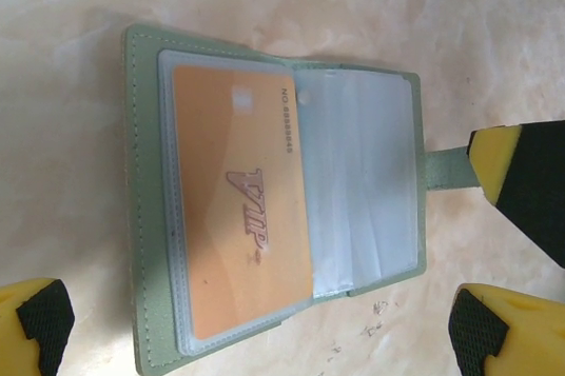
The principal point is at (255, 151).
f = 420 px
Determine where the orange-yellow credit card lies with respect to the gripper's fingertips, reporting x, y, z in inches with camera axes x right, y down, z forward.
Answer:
(-0.2, -0.7, 1.8)
